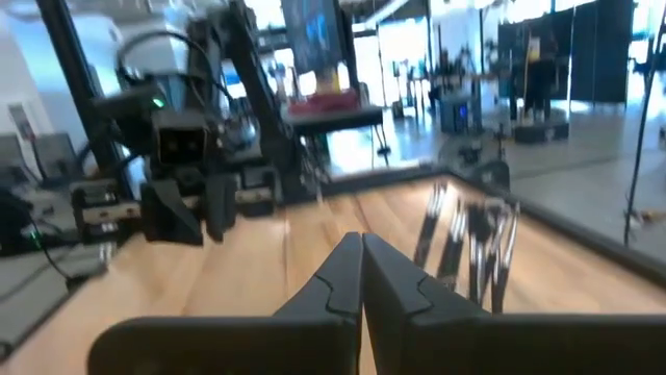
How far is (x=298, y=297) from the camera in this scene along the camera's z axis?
0.065 metres

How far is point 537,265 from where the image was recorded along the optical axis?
0.419 meters

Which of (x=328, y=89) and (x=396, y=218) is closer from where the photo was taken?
(x=396, y=218)

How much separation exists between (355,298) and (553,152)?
13.245ft

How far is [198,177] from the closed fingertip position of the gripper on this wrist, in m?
0.284

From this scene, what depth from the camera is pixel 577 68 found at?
156.83 inches

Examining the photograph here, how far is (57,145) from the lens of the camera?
3.931 meters

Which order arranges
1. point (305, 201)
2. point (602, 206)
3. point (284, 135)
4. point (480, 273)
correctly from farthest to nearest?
point (602, 206)
point (305, 201)
point (284, 135)
point (480, 273)

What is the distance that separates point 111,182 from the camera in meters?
0.301

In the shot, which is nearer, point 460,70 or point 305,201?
point 305,201

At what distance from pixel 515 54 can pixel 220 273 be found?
4.618 metres

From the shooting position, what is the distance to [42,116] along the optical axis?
3902 mm

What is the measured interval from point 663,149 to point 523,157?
1102mm

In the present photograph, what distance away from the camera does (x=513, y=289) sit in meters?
0.384

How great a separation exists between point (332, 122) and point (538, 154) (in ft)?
10.264

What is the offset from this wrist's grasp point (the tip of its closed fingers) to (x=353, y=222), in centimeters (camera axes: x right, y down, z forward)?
(3.2, 4.0, 51.3)

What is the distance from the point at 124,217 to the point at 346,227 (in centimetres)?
36.7

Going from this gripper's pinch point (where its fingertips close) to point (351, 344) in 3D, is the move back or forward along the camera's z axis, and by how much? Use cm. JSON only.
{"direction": "back", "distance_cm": 7.2}

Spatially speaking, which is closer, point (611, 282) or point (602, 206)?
point (611, 282)

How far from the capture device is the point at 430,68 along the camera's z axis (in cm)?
450.0

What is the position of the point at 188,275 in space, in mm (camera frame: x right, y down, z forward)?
(-220, 133, 525)

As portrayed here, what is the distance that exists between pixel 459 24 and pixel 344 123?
159.57 inches

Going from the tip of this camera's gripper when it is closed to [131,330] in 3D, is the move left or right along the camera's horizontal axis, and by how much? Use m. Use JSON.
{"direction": "left", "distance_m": 0.031}

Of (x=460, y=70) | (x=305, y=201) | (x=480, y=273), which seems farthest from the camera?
(x=460, y=70)

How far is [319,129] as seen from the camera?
42.46 inches

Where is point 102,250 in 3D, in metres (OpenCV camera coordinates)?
(-0.428, 0.113, 0.632)

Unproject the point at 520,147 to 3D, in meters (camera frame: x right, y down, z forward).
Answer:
(2.102, -0.472, 3.701)
